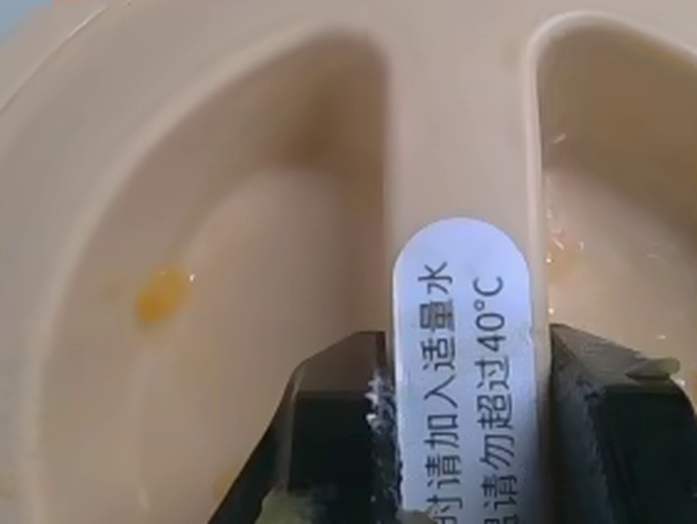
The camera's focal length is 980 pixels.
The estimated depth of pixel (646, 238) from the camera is 0.11 m.
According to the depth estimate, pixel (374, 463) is 0.07 m from the camera.
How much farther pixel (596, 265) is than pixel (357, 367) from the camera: 0.03 m.
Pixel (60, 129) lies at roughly 0.11 m from the camera.
